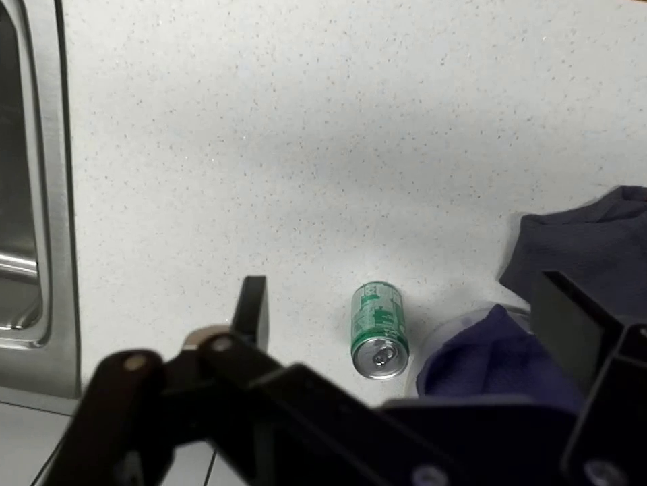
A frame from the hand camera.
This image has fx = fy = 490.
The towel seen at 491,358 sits 52 cm from the camera.
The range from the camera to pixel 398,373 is 48 cm.
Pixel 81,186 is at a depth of 53 cm.
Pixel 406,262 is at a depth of 54 cm.
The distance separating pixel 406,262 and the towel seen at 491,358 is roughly 13 cm.
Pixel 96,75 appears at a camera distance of 48 cm.
